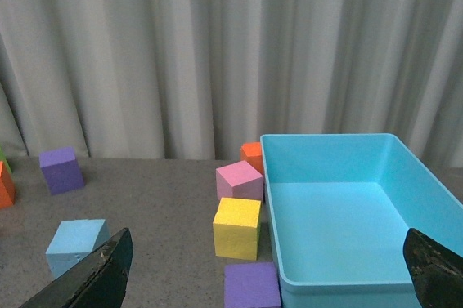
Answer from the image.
Is the marked blue cube at x=76, y=238 less than 200 millimetres from where the fingers end?
no
